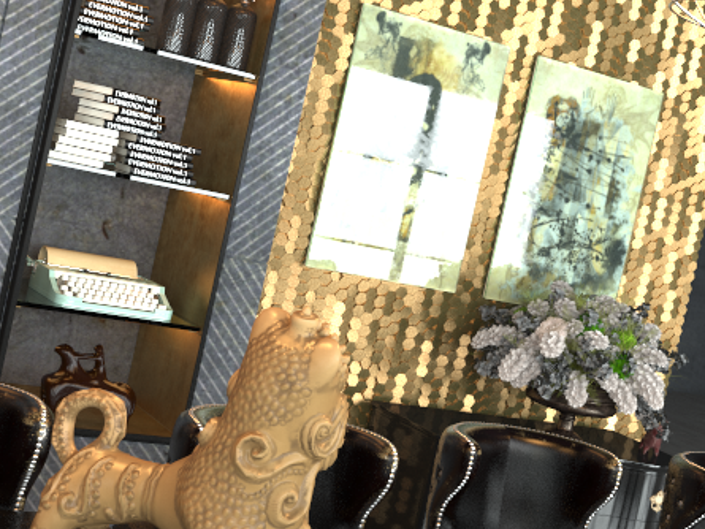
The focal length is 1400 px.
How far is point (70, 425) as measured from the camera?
2296mm

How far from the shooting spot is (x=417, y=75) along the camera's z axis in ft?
18.8

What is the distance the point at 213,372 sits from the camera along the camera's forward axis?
5300mm

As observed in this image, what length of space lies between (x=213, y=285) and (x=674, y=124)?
245 centimetres

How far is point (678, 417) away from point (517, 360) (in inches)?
320

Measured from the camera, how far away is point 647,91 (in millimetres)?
6265

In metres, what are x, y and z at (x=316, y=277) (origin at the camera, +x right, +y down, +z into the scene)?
(-0.14, 0.05, 5.72)

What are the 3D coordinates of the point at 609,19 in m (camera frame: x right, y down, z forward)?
(1.14, -1.09, 6.15)

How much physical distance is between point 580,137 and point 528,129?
28 cm

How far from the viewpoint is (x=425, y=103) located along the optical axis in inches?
227

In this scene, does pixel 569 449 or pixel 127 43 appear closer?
pixel 569 449

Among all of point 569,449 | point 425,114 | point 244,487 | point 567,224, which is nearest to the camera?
point 244,487

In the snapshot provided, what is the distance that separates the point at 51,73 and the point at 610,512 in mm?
2791

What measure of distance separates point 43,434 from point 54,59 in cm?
242

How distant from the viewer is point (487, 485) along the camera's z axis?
3.53 m

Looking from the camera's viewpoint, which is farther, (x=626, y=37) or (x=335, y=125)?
(x=626, y=37)

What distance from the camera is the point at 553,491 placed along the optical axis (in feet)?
11.8

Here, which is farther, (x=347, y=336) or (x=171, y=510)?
(x=347, y=336)

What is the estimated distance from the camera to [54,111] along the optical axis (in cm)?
483

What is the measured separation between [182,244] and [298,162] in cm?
55

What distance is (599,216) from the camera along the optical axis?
6.26 meters

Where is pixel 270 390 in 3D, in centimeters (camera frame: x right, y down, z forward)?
(-12, 18, 207)

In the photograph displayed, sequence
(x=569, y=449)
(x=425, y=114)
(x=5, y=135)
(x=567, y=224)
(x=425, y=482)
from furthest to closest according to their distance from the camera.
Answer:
(x=567, y=224) → (x=425, y=114) → (x=425, y=482) → (x=5, y=135) → (x=569, y=449)
